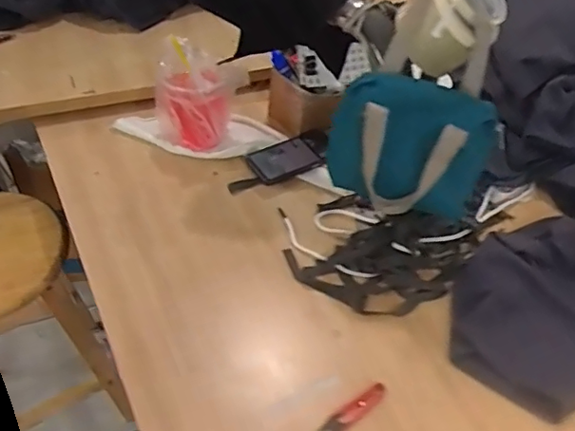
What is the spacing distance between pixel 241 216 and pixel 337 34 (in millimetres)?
306

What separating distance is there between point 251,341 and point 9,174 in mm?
765

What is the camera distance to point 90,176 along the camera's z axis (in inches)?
35.48

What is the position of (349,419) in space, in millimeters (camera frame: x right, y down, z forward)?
(73, 242, 662)

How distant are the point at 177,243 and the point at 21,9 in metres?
0.60

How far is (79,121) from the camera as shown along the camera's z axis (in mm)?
984

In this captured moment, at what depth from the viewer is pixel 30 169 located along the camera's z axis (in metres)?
1.19

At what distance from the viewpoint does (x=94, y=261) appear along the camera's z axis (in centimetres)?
80.3

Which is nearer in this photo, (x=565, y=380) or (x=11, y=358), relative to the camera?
(x=565, y=380)

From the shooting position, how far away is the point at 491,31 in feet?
2.10

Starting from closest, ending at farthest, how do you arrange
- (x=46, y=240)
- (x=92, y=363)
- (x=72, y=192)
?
(x=72, y=192) < (x=46, y=240) < (x=92, y=363)

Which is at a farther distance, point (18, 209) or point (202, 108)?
point (18, 209)

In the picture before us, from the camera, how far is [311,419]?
66.0 cm

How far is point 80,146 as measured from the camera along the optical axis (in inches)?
36.77

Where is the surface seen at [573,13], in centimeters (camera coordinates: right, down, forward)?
(46.6, -32.9, 90.6)

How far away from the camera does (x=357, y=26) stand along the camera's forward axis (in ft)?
2.31

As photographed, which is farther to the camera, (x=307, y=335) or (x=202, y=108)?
(x=202, y=108)

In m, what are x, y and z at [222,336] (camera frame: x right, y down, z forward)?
(-0.085, 0.159, 0.735)

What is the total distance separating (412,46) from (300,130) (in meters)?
0.35

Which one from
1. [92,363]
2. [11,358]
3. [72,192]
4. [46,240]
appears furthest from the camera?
[11,358]

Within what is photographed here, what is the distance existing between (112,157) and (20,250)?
247mm

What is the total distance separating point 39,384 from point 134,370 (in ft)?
2.99

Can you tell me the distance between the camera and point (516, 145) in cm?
93.0
